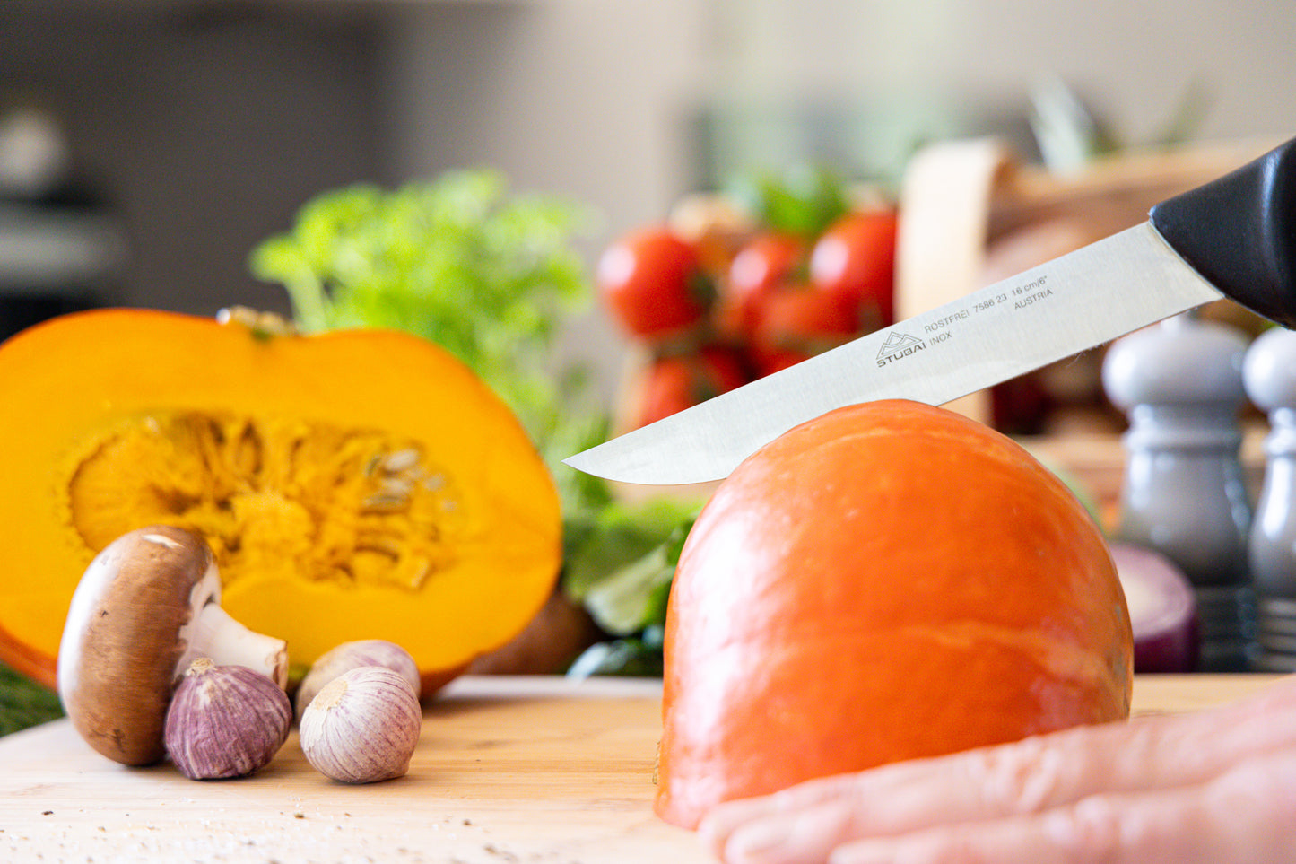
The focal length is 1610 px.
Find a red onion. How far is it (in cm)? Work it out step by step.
Location: (1159, 610)
Endpoints: (1136, 546), (1178, 671)
Span in the image = sqrt((1178 - 1136)^2 + (671 - 546)^2) = 132 px
Physical span ≈ 4.8 cm
Distance = focal length * physical span / span in the image = 1610 * 4.8 / 132 = 58.5 cm
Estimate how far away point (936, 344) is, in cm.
49.1
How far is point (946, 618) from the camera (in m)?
0.399
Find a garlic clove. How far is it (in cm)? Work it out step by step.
Location: (226, 720)
Endpoints: (166, 742), (287, 698)
Span in the image = sqrt((287 - 166)^2 + (742 - 698)^2) = 129 px
Physical span ≈ 3.8 cm
Distance = focal length * physical span / span in the image = 1610 * 3.8 / 129 = 47.4 cm
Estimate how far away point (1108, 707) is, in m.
0.409
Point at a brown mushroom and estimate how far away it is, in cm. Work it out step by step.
Location: (147, 640)
Endpoints: (90, 744), (201, 538)
Span in the image = sqrt((201 - 90)^2 + (744 - 538)^2) = 234 px
Physical span ≈ 6.9 cm
Distance = focal length * physical span / span in the image = 1610 * 6.9 / 234 = 47.5 cm
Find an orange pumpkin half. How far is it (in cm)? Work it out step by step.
Location: (882, 607)
Endpoints: (664, 685), (1100, 534)
Span in the image = sqrt((1100 - 664)^2 + (685 - 534)^2) = 461 px
Physical span ≈ 11.8 cm
Distance = focal length * physical span / span in the image = 1610 * 11.8 / 461 = 41.2 cm
